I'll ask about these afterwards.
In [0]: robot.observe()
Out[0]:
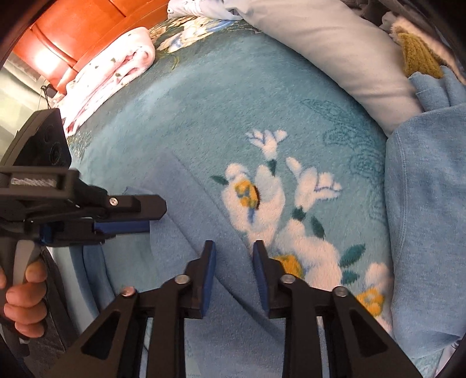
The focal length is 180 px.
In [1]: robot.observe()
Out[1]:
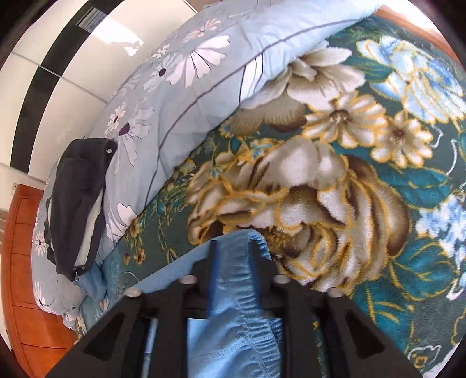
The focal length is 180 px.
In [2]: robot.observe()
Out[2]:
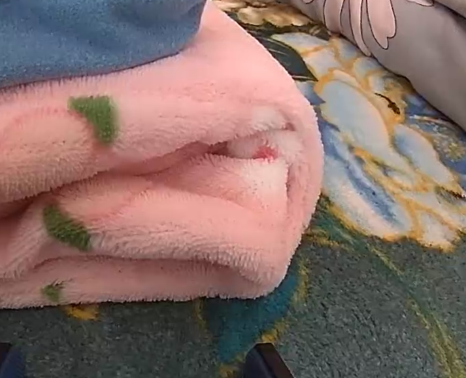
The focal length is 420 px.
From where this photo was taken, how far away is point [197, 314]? 12.2 centimetres
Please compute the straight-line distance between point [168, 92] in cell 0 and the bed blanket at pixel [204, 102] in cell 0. 7.4 centimetres
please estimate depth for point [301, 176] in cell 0 13.0 centimetres
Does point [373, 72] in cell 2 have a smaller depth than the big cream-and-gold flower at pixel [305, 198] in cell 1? no
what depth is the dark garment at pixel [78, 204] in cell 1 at 27.4 centimetres
